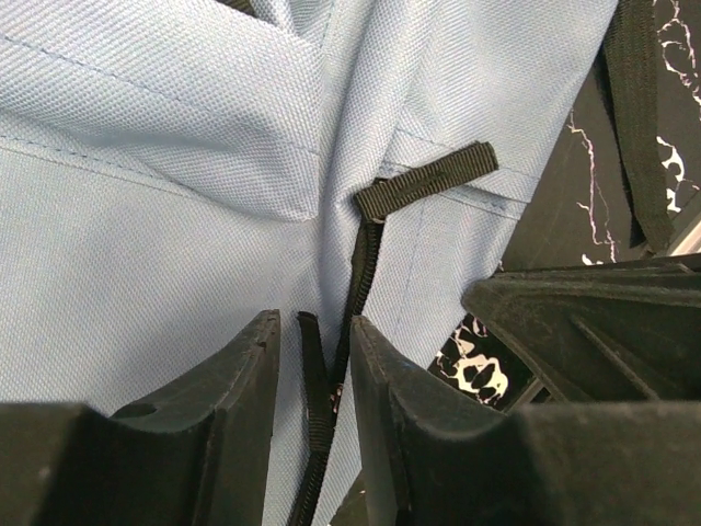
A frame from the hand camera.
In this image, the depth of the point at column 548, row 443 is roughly 3.3 cm.
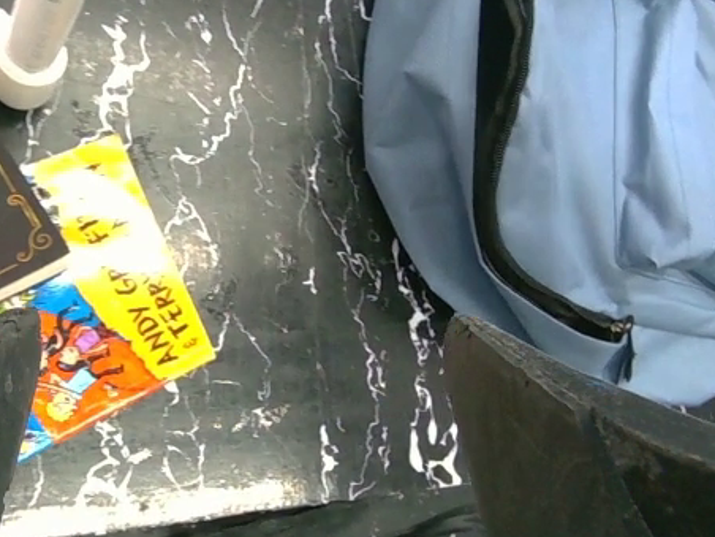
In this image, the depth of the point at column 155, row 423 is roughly 35.7 cm.
